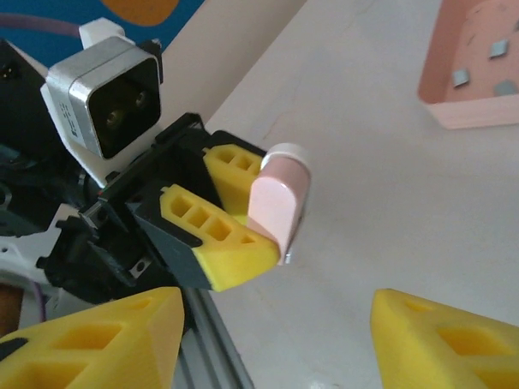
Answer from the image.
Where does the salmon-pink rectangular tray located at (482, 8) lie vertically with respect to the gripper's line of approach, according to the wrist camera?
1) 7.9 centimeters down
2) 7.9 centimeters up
2
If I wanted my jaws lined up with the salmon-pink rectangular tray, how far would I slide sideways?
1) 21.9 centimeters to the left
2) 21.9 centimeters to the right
2
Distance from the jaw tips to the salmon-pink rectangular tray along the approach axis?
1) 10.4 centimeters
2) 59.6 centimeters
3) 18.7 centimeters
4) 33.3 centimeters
4
